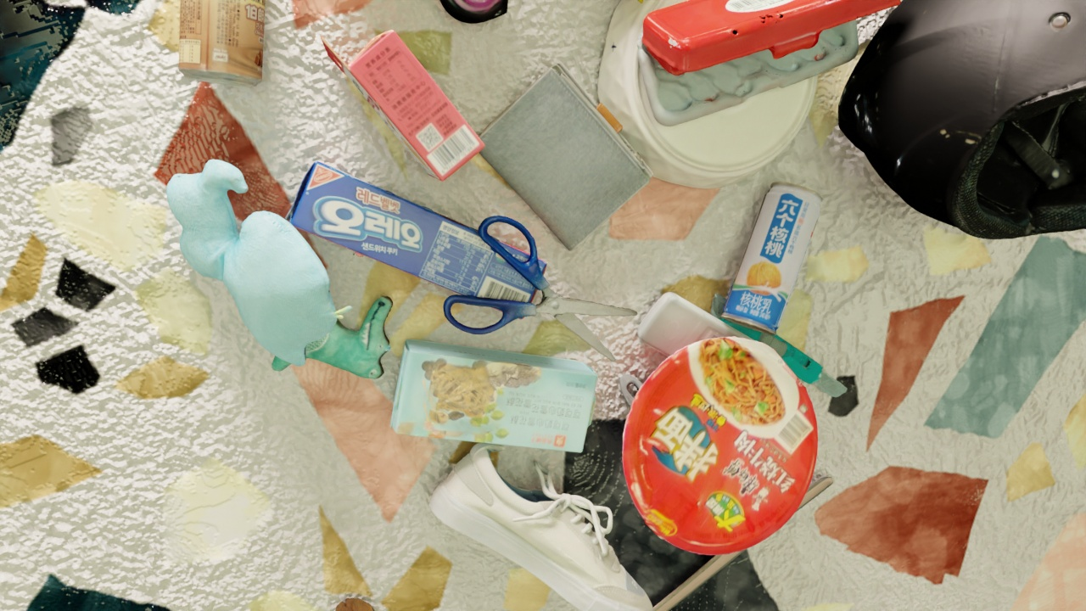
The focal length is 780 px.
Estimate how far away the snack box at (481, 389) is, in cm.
69.0
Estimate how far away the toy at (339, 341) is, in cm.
65.9
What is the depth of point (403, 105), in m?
0.57
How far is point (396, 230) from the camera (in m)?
0.62
